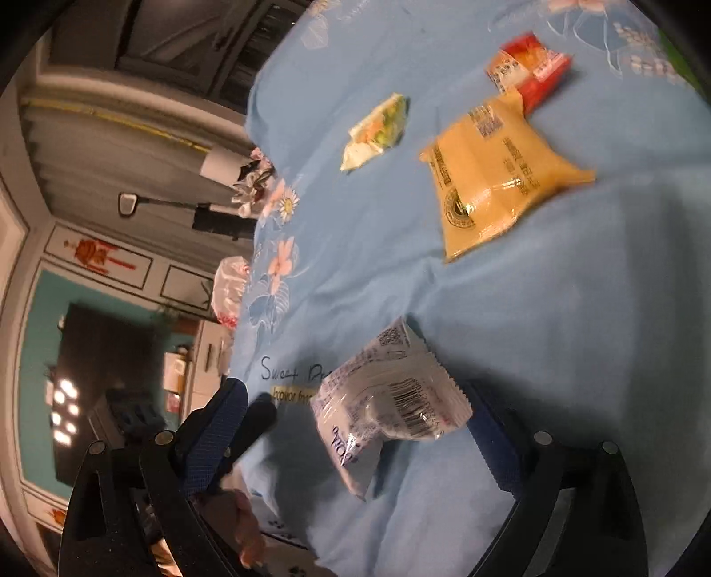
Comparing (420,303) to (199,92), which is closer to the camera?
(420,303)

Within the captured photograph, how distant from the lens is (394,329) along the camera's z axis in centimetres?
13.9

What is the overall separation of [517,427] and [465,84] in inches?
9.75

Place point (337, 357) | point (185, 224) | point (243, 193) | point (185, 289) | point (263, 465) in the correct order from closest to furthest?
1. point (337, 357)
2. point (263, 465)
3. point (243, 193)
4. point (185, 224)
5. point (185, 289)

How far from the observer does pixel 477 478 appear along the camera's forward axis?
0.088 meters

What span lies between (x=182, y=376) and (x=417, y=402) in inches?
88.13

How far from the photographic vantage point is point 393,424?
9.6cm

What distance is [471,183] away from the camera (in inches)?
4.20

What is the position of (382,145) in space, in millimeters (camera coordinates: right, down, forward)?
(28, -151, 230)

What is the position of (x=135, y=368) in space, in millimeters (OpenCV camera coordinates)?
(-1755, 528, 1643)

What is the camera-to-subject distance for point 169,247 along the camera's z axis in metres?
1.895

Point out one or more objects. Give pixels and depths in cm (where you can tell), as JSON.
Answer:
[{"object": "yellow packet", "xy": [493, 178], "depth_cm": 9.7}, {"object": "blue flowered cloth", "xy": [578, 311], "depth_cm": 7.7}, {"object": "white snack packet", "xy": [387, 400], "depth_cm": 10.4}, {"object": "red packet", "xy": [529, 67]}, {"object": "plastic bag", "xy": [229, 289], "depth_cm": 82.1}, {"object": "green-and-white packet", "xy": [378, 129], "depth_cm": 22.4}]

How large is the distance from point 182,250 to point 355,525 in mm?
2373

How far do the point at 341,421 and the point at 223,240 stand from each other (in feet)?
6.575

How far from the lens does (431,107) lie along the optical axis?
0.642ft

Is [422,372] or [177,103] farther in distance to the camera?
[177,103]

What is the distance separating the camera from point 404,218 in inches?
7.20

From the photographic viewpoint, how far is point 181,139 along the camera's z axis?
3.135 ft
